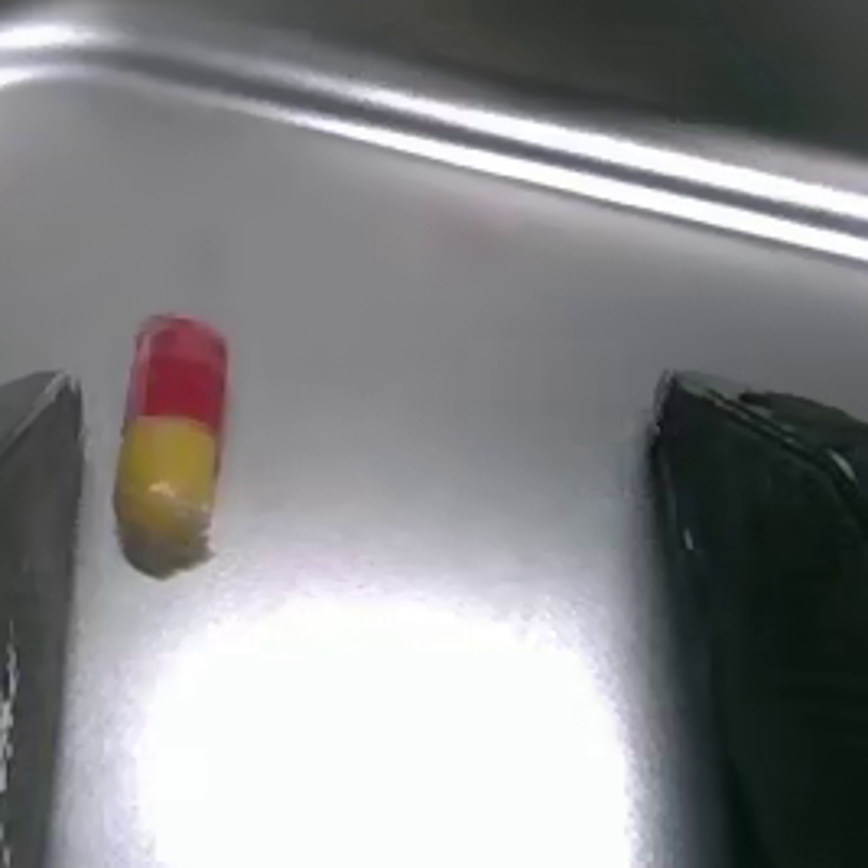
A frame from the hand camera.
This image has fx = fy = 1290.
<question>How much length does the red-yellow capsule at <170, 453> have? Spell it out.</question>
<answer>Two centimetres</answer>
